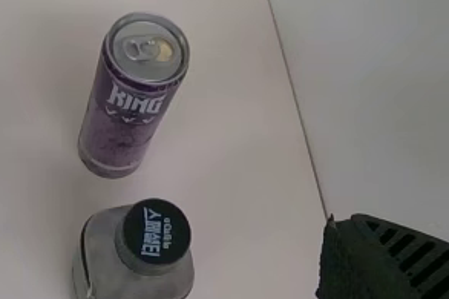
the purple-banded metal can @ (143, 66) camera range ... 38cm
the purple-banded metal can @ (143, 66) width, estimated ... 5cm
